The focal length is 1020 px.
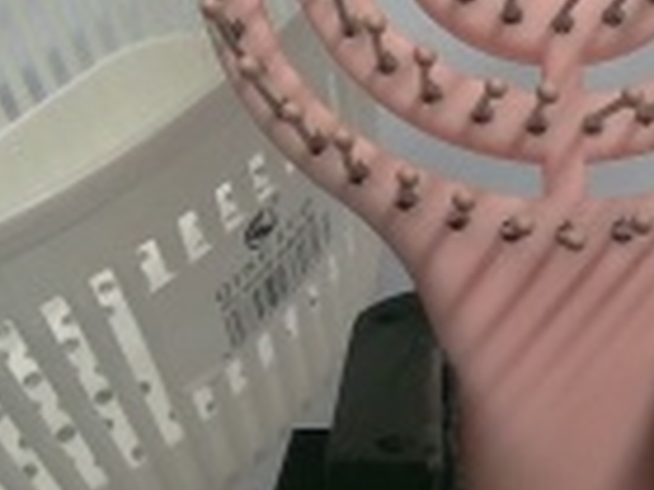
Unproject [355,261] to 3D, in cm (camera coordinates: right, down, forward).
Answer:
(0.7, 0.4, 22.9)

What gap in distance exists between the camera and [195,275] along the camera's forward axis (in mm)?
174

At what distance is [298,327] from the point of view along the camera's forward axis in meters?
0.211

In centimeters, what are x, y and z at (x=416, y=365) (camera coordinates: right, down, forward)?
(0.8, 1.1, 8.8)

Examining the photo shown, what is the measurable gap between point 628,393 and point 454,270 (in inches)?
0.72

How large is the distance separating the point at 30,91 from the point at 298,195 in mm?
114

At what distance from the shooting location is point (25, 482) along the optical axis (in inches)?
7.32

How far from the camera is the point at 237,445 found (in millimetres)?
214

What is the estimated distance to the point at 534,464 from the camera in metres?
0.084

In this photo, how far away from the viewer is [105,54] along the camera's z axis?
285 mm

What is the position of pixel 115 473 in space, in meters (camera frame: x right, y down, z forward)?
(-0.039, 0.043, 0.195)

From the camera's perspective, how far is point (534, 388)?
8.4 centimetres

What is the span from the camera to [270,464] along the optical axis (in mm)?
228

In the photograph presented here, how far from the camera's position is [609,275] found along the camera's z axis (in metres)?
0.083

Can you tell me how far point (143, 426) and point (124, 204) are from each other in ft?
0.171

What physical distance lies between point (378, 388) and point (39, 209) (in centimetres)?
7.6
